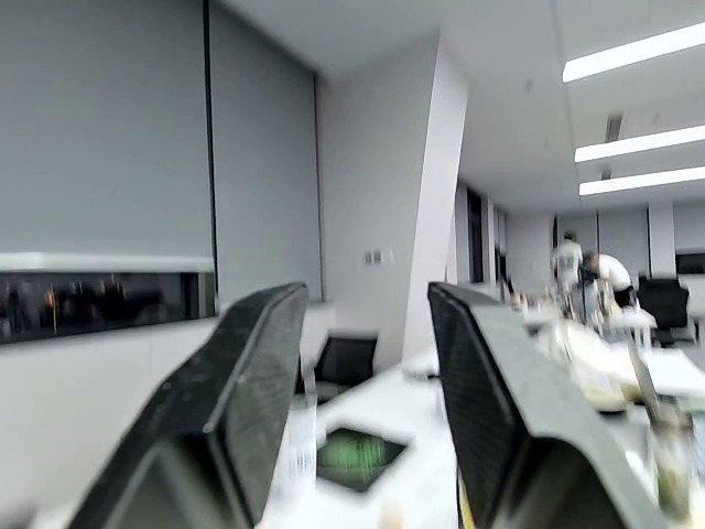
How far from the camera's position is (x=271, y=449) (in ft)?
0.24

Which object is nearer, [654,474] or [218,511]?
[218,511]

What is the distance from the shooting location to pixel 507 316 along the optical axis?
70 mm

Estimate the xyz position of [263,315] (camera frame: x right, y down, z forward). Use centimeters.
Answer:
(-2.1, 0.8, 7.2)

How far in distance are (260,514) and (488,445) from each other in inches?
1.86

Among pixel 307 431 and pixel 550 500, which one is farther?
pixel 307 431

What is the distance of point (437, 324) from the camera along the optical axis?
0.09 metres

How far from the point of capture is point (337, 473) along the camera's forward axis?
736 millimetres

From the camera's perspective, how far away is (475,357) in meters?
0.07

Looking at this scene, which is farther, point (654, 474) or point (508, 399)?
point (654, 474)

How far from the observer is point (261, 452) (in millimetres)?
69

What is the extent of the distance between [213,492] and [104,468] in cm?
1.8

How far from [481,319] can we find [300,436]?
2.201 feet

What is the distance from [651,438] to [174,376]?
32.31 inches

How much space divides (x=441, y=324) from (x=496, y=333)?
0.02 m

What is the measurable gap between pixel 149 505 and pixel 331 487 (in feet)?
2.47

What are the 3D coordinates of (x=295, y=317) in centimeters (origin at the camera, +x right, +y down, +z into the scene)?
(-1.7, 1.0, 8.9)

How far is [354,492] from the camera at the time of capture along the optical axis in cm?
67.3

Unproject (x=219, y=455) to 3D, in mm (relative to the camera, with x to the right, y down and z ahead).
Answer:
(-23, 29, 55)

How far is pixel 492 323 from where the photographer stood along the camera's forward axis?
6.8 centimetres

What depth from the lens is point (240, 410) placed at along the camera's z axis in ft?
0.20
